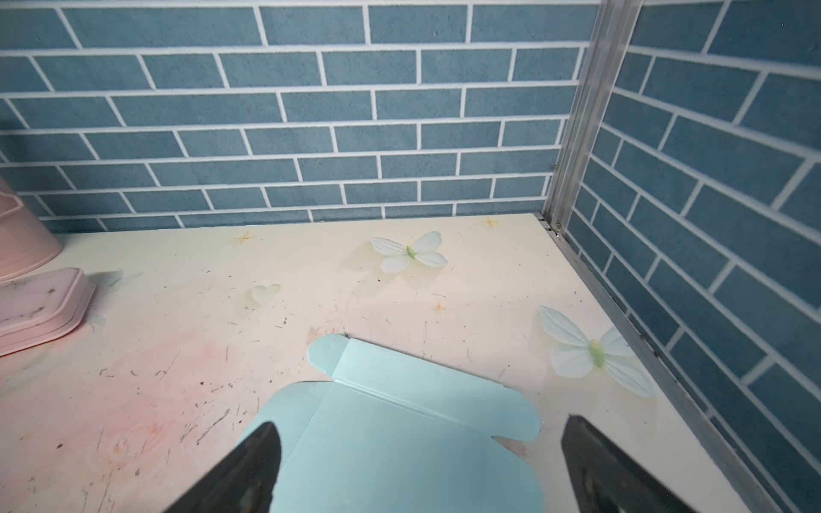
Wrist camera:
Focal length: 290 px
- Tell me whether the jaws would still fall short of the light blue paper box blank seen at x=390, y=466 once pushed 12 cm along their axis. Reply YES or NO.
- NO.
- Before grasping the light blue paper box blank, does the gripper need to go left? Reply YES or NO.
- YES.
